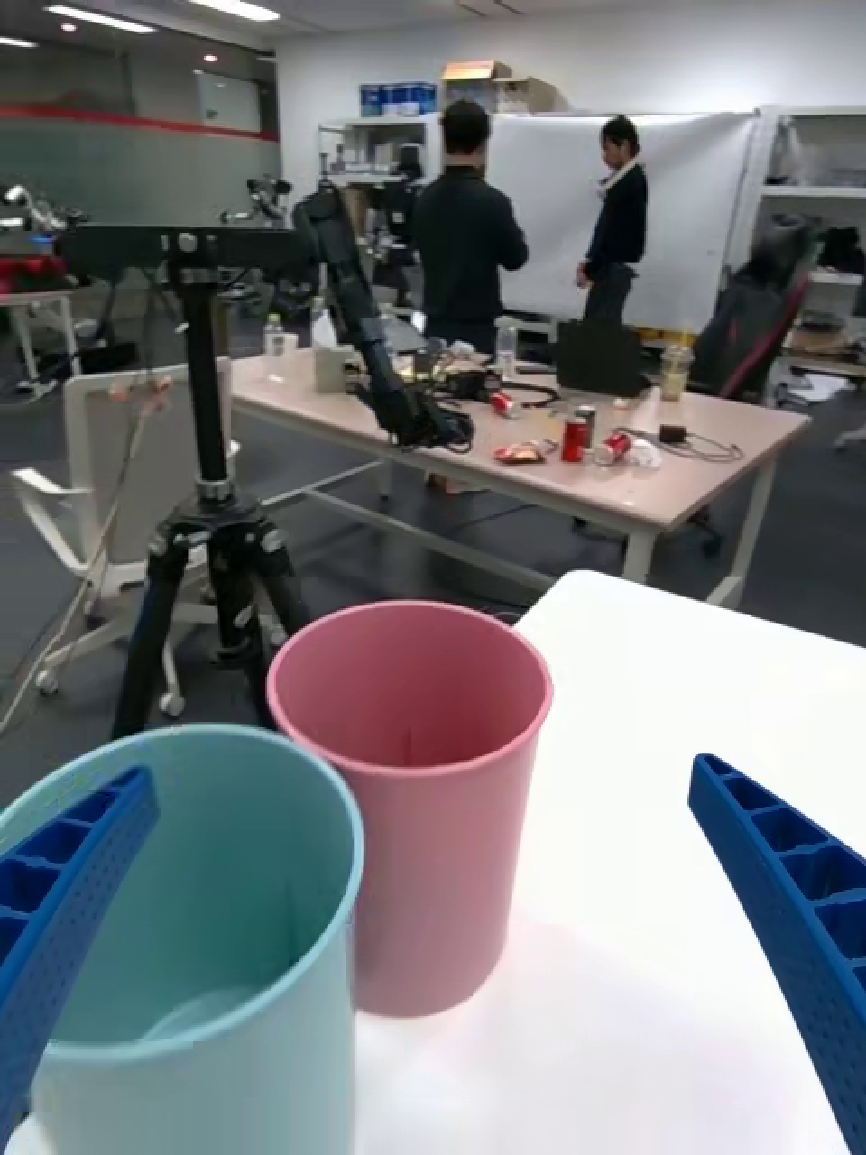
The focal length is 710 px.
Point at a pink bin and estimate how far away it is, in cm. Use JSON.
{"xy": [414, 796], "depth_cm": 35.0}
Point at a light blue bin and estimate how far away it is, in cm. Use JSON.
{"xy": [201, 977], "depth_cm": 42.5}
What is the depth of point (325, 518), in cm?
320.6
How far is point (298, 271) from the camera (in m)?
0.736
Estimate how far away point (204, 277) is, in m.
0.713
